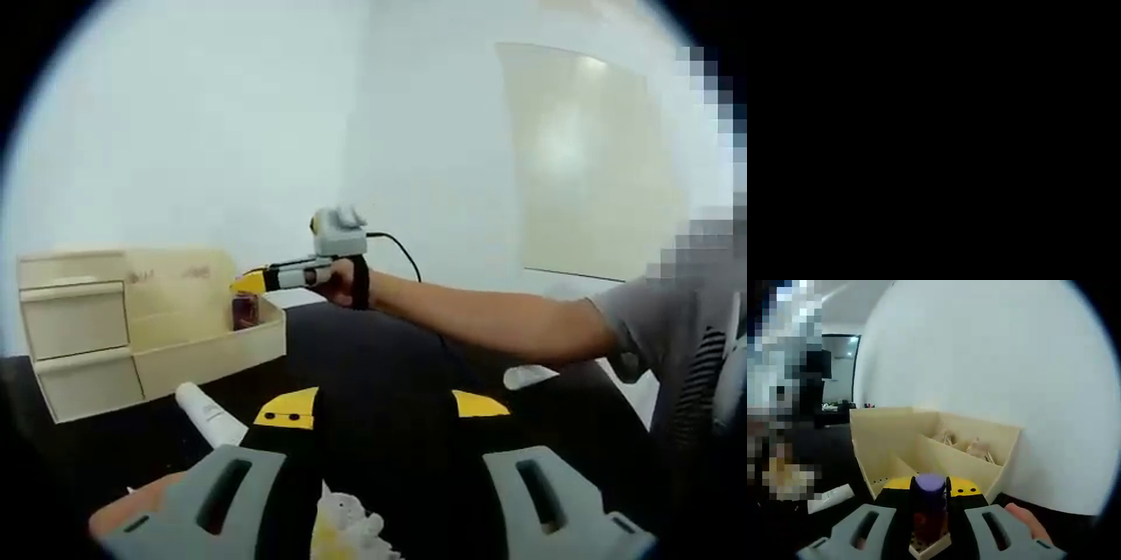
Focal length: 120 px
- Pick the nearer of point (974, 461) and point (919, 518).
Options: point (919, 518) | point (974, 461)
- point (919, 518)
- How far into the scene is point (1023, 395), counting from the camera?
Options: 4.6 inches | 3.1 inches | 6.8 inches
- 6.8 inches
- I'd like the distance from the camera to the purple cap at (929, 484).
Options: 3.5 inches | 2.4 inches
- 3.5 inches
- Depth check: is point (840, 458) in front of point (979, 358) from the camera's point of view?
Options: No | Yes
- No
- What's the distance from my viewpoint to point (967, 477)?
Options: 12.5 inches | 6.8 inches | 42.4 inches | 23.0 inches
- 6.8 inches
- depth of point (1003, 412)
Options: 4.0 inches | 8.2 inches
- 8.2 inches
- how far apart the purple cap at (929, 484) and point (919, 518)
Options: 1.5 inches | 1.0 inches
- 1.5 inches
